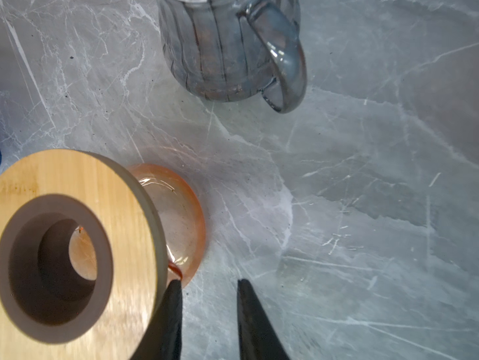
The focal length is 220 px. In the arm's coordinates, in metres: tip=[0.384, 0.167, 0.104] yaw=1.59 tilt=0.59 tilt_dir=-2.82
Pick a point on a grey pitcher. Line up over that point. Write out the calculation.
Grey pitcher: pixel (230, 17)
Spot straight below the gripper: (232, 239)
Offset right in the image ~ 0.009 m
Offset up in the image ~ 0.122 m
Image right, in the arm's axes = (cos(yaw), sin(yaw)) = (cos(1.59), sin(1.59)) = (-0.019, 1.000)
Image up, in the arm's axes = (-sin(yaw), cos(yaw)) = (-1.000, -0.019)
Move = offset right * image right + offset up * image up = 0.009 * (-0.019, 1.000) + 0.122 * (-1.000, -0.019) = (-0.122, 0.007) m
Target = tip + move = (0.384, 0.167) + (-0.122, 0.007) = (0.262, 0.174) m
Length of the move = sqrt((-0.122)**2 + 0.007**2) = 0.122 m
Lined up to begin with (within 0.02 m)? 0.122 >= 0.02, so no
